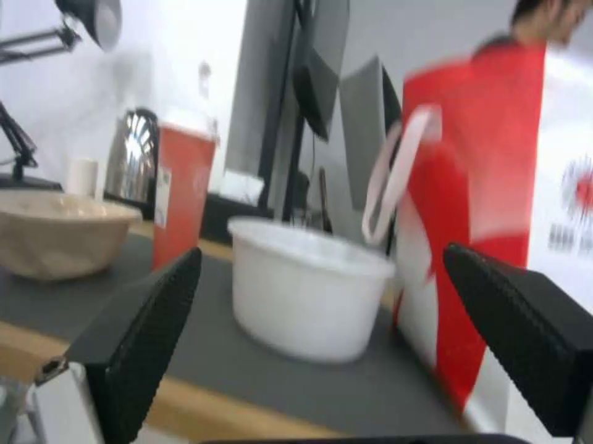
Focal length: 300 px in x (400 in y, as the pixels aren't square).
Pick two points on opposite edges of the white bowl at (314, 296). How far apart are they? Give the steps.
True size ≈ 18.6 cm
Edges: (232, 272), (376, 314)
Size in pixels = sqrt((376 - 232)^2 + (314 - 272)^2) = 150 px
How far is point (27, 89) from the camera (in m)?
1.034
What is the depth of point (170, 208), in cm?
42.3
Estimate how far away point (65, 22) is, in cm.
79.5
